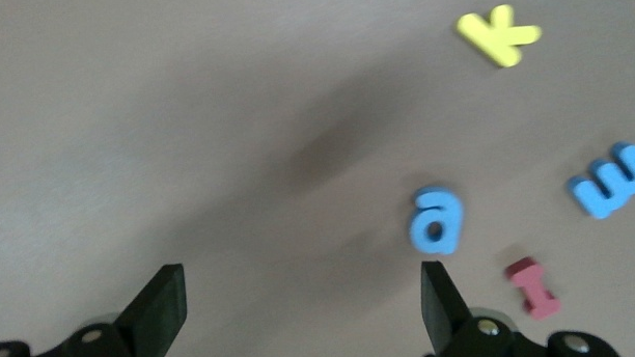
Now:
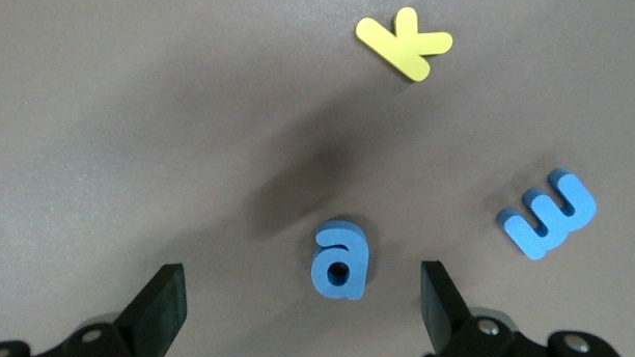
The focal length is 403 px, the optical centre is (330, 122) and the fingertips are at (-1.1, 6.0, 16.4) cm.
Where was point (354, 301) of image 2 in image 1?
[447, 255]
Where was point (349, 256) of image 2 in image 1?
[443, 216]
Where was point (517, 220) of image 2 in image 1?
[585, 185]
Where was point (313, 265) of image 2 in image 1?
[412, 224]
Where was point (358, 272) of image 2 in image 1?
[451, 230]
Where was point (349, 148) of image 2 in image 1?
[443, 125]
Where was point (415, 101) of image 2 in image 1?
[502, 84]
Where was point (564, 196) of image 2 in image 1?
[626, 164]
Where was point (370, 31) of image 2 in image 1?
[470, 24]
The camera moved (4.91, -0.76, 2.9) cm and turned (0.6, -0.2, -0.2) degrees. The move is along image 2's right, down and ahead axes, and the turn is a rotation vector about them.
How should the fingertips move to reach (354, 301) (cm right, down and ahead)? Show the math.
In image 1: (447, 255)
Lens distortion: small
Without the rotation = (447, 255) rotated by (-0.6, 0.2, 0.2) degrees = (448, 260)
Disparity in x = 448 - 354 = 94 px
Pixels from centre = 448 - 330 = 118 px
Depth = (focal length * move right - pixels from centre * move ahead) / disparity = (403 * 4.91 - 118 * 2.9) / 94 = (1978.73 - 342.2) / 94 = 1636.53 / 94 = 17.4 cm
Right of the camera = (x - centre x) * depth / focal length = (354 - 330) * 17.4 / 403 = 1.0 cm
Down from the camera = (y - centre y) * depth / focal length = (301 - 122) * 17.4 / 403 = 7.7 cm
From the fingertips = (right, down, depth) - fingertips = (1.0, 7.7, 17.4) - (-1.1, 6.0, 16.4) = (2.1, 1.7, 1.0) cm
Between the fingers? no
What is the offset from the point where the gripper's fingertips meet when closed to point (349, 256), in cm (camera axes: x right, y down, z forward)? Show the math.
In image 1: (443, 216)
Lens distortion: small
Without the rotation = (443, 216) rotated by (-0.6, 0.2, 0.2) degrees = (444, 221)
Disparity in x = 444 - 349 = 95 px
Pixels from centre = 444 - 330 = 114 px
Depth = (focal length * move right - pixels from centre * move ahead) / disparity = (403 * 4.91 - 114 * 2.9) / 95 = (1978.73 - 330.6) / 95 = 1648.13 / 95 = 17.3 cm
Right of the camera = (x - centre x) * depth / focal length = (349 - 330) * 17.3 / 403 = 0.8 cm
Down from the camera = (y - centre y) * depth / focal length = (256 - 122) * 17.3 / 403 = 5.8 cm
From the fingertips = (right, down, depth) - fingertips = (0.8, 5.8, 17.3) - (-1.1, 6.0, 16.4) = (1.9, -0.2, 0.9) cm
Between the fingers? maybe
